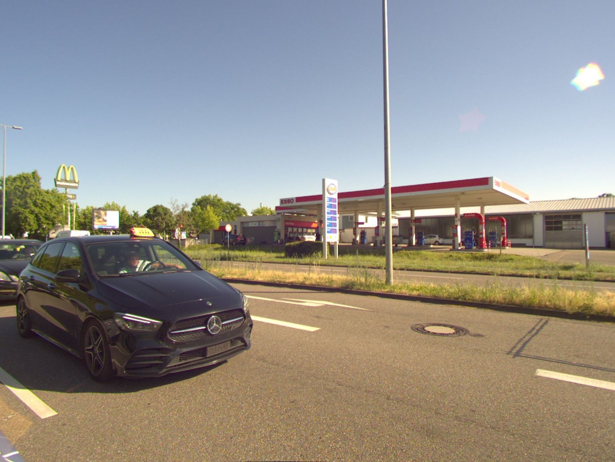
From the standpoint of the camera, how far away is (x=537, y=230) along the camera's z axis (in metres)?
50.3

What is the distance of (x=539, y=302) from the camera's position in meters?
7.57

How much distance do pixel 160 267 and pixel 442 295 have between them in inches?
237

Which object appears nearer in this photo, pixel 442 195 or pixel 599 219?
pixel 442 195

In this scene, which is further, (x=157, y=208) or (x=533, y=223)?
(x=157, y=208)

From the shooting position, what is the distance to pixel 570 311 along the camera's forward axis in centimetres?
713

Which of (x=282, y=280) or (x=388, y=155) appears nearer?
(x=388, y=155)

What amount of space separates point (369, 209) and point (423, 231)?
725cm

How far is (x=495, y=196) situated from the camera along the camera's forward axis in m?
38.2

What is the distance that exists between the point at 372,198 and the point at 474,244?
10.00 meters

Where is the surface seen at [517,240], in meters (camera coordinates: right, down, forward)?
(27.14, 1.18, 51.68)

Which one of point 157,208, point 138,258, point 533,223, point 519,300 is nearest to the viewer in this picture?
point 138,258

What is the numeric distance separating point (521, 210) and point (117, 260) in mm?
55806

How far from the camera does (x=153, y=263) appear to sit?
5.84 m

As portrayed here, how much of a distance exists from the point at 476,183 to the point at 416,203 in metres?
11.2

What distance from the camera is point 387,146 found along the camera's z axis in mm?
10026

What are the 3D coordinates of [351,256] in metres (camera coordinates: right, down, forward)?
(3.44, 2.02, 30.78)

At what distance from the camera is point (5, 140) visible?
94.1 feet

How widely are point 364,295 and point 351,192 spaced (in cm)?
3091

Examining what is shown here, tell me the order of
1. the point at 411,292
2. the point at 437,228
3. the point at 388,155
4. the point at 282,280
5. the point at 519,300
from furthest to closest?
the point at 437,228
the point at 282,280
the point at 388,155
the point at 411,292
the point at 519,300

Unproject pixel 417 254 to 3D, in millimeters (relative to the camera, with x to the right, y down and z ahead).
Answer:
(8983, 1897, 32194)

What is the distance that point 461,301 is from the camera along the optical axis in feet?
27.1

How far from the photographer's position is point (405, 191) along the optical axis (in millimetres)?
36226
